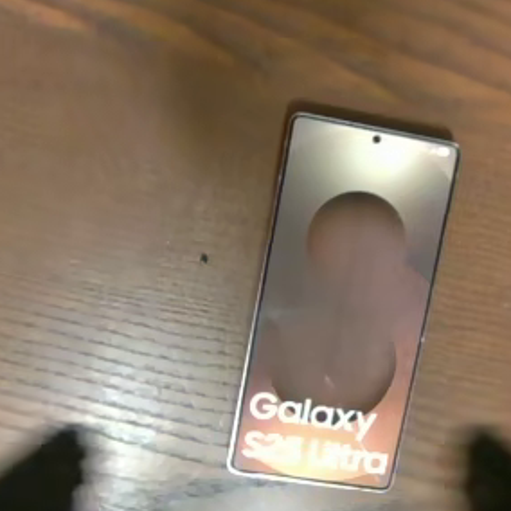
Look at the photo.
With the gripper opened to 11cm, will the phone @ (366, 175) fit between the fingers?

Yes

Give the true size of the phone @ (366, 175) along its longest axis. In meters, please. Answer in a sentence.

The span of the phone @ (366, 175) along its longest direction is 0.163m.

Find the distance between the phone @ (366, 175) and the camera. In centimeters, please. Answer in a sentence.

In this image, the depth of the phone @ (366, 175) is roughly 25.4cm.

